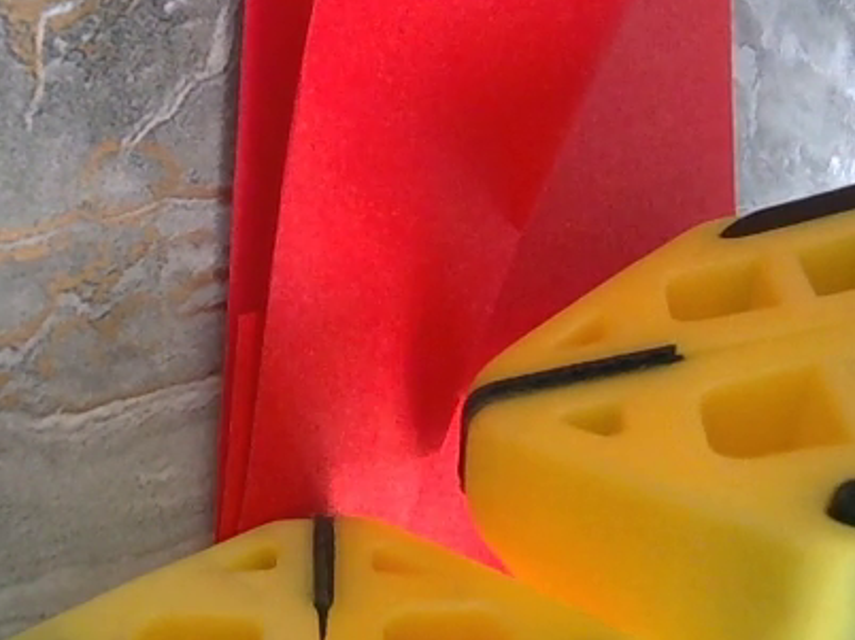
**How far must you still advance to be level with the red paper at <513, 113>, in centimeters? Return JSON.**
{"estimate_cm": 3.2}

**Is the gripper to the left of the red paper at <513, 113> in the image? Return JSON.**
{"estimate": true}

